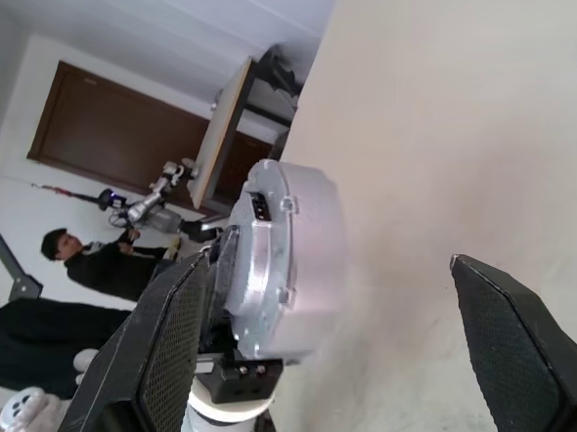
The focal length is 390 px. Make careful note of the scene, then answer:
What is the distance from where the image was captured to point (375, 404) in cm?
26.9

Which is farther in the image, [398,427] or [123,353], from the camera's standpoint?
[398,427]

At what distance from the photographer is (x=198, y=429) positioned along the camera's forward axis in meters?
0.232

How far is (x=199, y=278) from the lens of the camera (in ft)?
0.316

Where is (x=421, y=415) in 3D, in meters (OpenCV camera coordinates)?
(0.080, 0.121, 0.233)

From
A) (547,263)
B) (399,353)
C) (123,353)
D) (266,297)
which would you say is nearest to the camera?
(123,353)

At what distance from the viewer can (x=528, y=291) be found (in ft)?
0.265

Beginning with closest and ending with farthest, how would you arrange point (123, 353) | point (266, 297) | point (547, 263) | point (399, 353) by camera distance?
point (123, 353), point (266, 297), point (547, 263), point (399, 353)

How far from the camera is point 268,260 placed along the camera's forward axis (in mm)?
139

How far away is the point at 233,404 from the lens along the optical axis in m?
0.209

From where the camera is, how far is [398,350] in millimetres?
264

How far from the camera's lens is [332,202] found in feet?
0.474

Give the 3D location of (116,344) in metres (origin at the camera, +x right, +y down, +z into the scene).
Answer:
(-0.032, 0.024, 0.071)

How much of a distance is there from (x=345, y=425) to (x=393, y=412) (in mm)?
53

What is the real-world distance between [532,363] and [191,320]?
6.8 centimetres

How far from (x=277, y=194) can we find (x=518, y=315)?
89mm

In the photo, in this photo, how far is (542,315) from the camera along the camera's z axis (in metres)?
0.075

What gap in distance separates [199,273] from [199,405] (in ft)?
0.457

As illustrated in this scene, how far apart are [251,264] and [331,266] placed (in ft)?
0.092

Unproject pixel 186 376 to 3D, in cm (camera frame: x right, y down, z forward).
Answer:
(-2.1, 3.4, 8.1)

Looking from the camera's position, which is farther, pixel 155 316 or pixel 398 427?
pixel 398 427

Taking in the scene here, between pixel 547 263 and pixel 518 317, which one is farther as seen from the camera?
pixel 547 263
